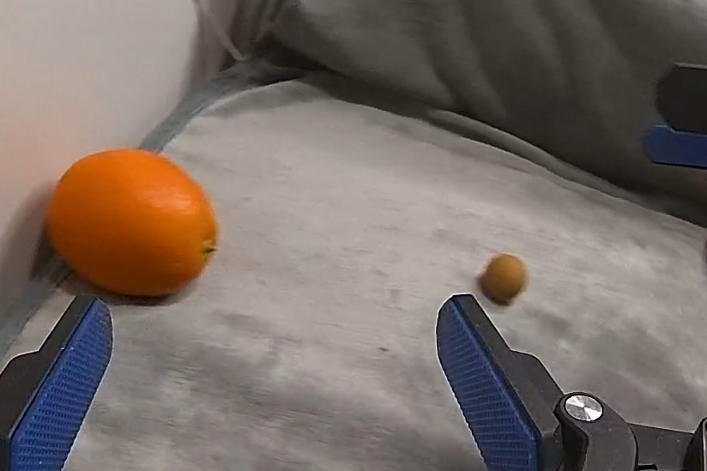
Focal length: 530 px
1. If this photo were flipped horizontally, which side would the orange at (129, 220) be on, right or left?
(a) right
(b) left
a
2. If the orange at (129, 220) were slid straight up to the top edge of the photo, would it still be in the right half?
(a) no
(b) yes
a
